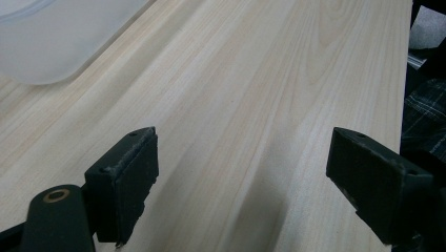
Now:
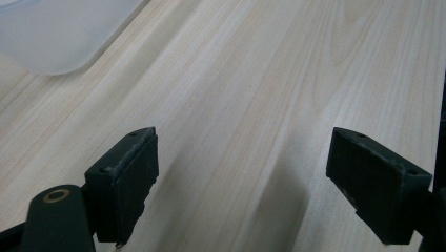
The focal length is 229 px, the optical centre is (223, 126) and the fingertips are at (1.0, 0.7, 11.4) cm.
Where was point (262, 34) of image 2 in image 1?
[244, 53]
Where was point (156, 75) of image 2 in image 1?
[142, 88]
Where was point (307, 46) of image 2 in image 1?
[285, 66]
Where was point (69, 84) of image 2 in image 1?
[53, 94]
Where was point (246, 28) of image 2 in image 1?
[229, 48]
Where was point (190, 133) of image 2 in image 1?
[174, 145]
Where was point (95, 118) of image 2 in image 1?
[79, 128]
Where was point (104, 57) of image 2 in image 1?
[91, 69]
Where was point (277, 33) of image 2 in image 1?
[258, 53]
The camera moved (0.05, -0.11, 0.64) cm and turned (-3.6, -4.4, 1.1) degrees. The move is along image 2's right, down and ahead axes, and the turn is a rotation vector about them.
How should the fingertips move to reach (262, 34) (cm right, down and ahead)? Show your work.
In image 1: (244, 53)
Lens distortion: small
With the camera's turn undone = (244, 53) rotated by (3.6, 4.4, -1.1) degrees = (261, 35)
Parallax in x = 261 - 262 = -1 px, too small to triangulate
Depth ≈ 15.4 cm
Right of the camera = (x - centre x) · depth / focal length = (262 - 223) · 15.4 / 229 = 2.6 cm
Down from the camera = (y - centre y) · depth / focal length = (34 - 126) · 15.4 / 229 = -6.2 cm
Offset = (right, down, depth) - fingertips = (2.6, -6.2, 15.4) - (1.0, 0.7, 11.4) = (1.6, -6.9, 4.0) cm
Would closing now pinch that exact spot? no
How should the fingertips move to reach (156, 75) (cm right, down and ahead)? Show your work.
In image 1: (142, 88)
Lens distortion: small
With the camera's turn undone = (142, 88) rotated by (3.6, 4.4, -1.1) degrees = (160, 76)
Parallax in x = 160 - 156 = 4 px, too small to triangulate
Depth ≈ 13.6 cm
Right of the camera = (x - centre x) · depth / focal length = (156 - 223) · 13.6 / 229 = -4.0 cm
Down from the camera = (y - centre y) · depth / focal length = (75 - 126) · 13.6 / 229 = -3.0 cm
Offset = (right, down, depth) - fingertips = (-4.0, -3.0, 13.6) - (1.0, 0.7, 11.4) = (-5.0, -3.7, 2.2) cm
Would closing now pinch that exact spot? no
